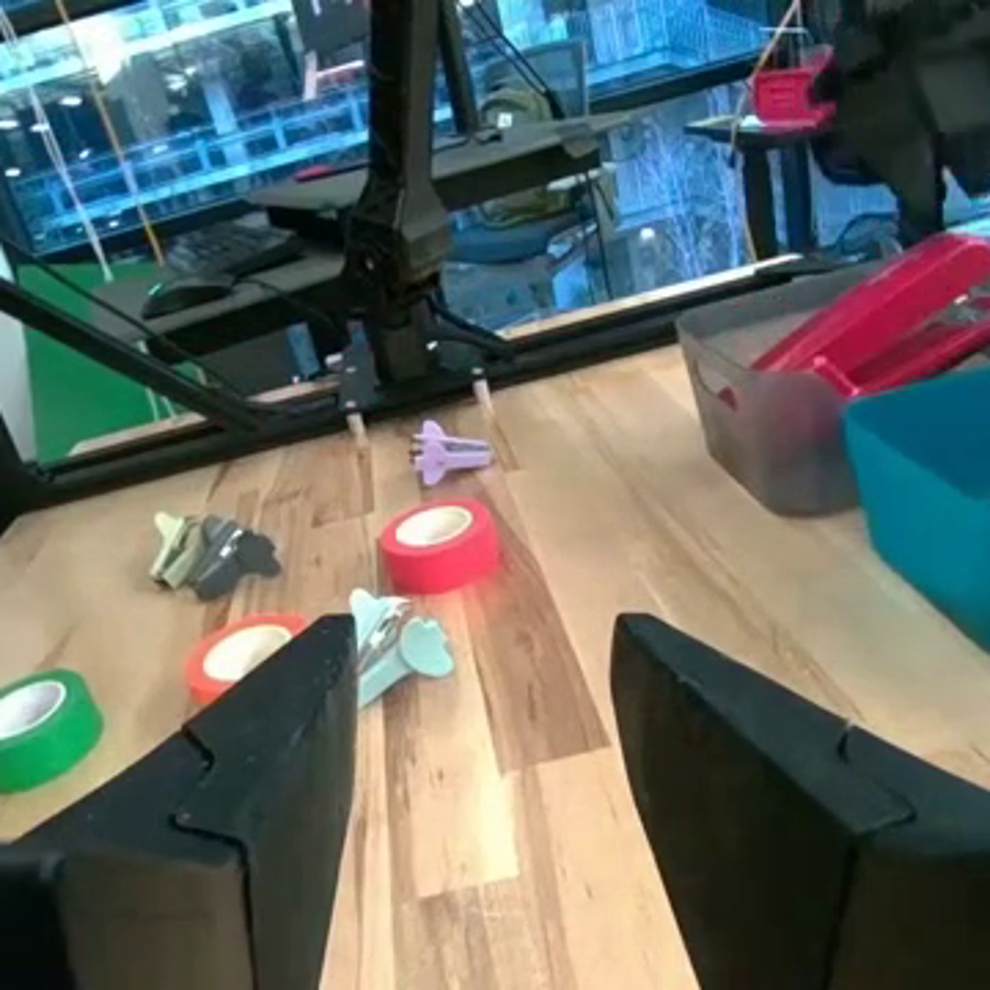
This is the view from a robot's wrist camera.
Question: As seen in the picture, which way should the gripper move horizontally to close the gap between itself and the blue bin @ (974, 430)?
Answer: right

Question: In this photo, with respect to the red tape roll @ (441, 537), does the blue bin @ (974, 430) appear left or right?
Answer: right

